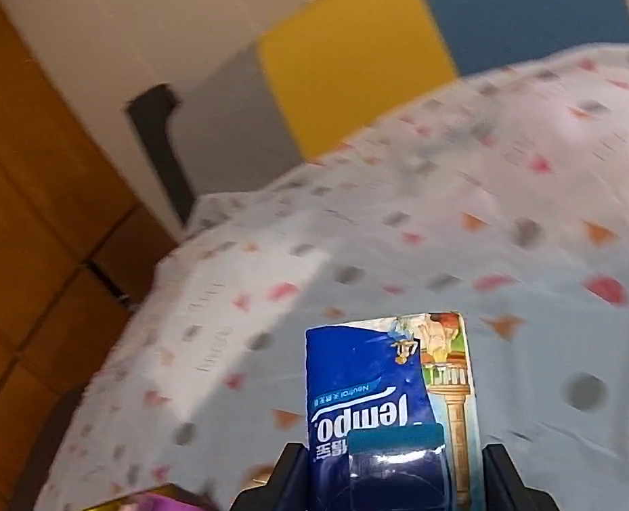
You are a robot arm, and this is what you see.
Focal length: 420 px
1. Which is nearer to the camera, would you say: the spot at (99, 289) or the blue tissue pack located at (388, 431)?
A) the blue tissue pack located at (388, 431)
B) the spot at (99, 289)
A
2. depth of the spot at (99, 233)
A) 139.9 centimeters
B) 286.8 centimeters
A
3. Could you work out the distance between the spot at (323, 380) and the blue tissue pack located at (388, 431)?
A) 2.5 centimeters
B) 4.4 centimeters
A
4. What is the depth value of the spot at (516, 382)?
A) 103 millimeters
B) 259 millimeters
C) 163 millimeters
B
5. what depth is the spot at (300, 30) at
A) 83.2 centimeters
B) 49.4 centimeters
A
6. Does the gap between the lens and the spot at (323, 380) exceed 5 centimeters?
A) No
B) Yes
B
